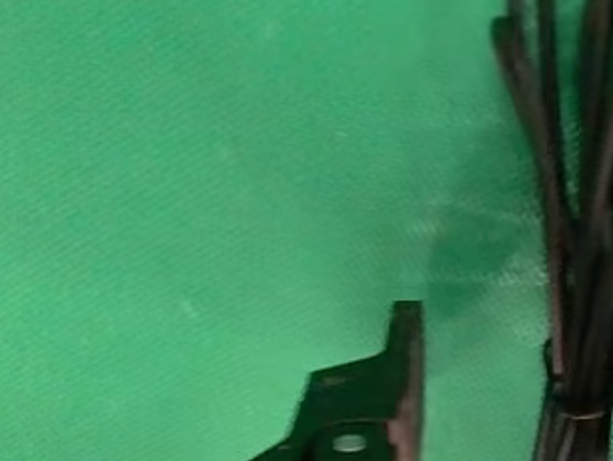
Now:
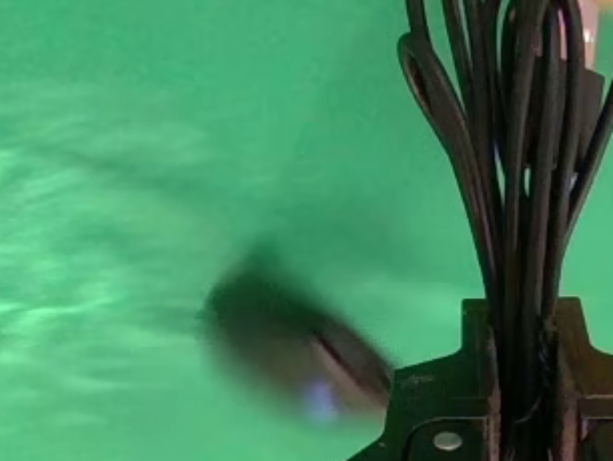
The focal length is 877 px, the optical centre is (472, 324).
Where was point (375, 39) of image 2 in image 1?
out of view
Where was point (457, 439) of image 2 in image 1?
on the gripper
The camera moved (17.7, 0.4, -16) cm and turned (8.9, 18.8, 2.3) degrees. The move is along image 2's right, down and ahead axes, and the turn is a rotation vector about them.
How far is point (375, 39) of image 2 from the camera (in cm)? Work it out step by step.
Same point in image 1: out of view, so can't triangulate
Estimated depth ~ 35.3 cm
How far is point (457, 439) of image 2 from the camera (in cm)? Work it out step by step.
Same point in image 1: it moves with the camera, so can't triangulate
Estimated depth ~ 11.4 cm
